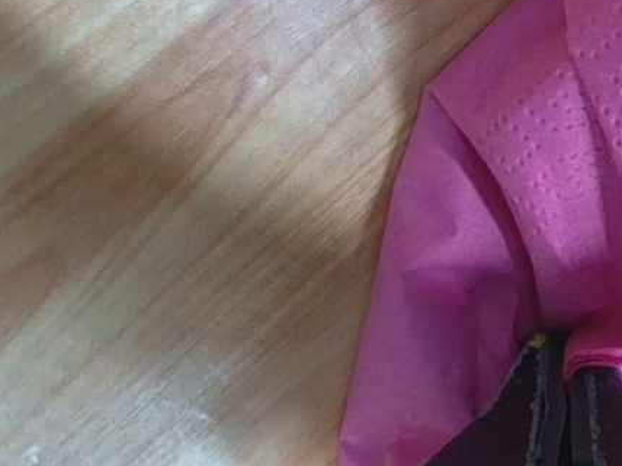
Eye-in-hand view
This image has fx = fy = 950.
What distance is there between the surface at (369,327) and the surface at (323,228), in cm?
Approx. 1.8 cm.

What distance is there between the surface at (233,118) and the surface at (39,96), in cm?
Approx. 2.0 cm.

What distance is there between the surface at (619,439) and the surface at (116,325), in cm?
Approx. 6.0 cm.

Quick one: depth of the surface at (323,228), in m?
Approx. 0.125 m.

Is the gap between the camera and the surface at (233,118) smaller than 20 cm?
Yes.

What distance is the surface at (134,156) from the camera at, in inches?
Approx. 4.3 in.

